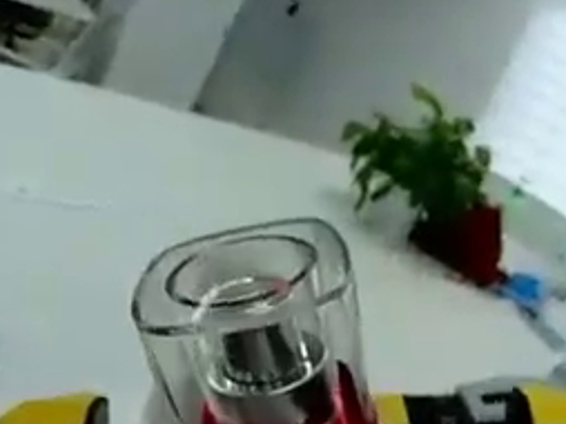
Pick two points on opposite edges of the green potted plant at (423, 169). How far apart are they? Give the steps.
True size ~ 44.8 cm
Edges: (355, 123), (499, 221)
Size in pixels = sqrt((499 - 355)**2 + (221 - 123)**2) = 174 px
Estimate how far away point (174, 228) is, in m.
0.692
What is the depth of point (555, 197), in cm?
225.8
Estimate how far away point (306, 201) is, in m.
1.109
